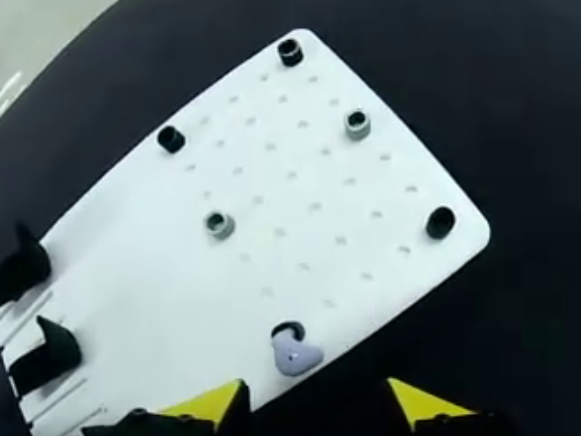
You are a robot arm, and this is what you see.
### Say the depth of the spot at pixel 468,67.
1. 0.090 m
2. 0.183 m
2

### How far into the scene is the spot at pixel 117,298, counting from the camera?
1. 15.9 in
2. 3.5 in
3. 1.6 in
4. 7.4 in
4

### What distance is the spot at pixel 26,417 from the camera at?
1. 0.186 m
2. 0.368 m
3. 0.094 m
1

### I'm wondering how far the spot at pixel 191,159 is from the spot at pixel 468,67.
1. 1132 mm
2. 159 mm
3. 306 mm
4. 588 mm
2

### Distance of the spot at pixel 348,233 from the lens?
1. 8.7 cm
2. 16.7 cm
2

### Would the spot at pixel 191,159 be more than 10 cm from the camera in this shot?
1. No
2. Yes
2

